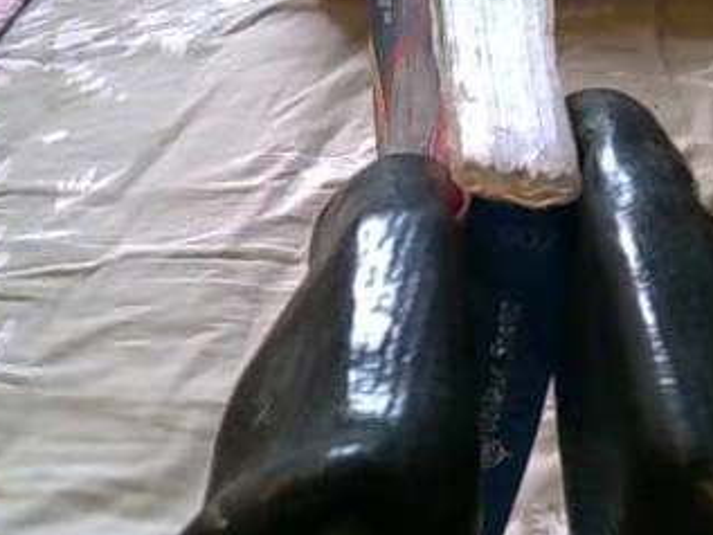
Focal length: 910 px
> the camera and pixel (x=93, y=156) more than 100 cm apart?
no
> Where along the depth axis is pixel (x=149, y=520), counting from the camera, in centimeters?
51.7 cm
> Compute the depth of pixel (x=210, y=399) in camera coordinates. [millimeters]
574 mm
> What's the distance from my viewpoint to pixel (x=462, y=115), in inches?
3.2 in
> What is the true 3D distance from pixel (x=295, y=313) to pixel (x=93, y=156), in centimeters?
76.5 cm
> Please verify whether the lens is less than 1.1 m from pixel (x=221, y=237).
yes
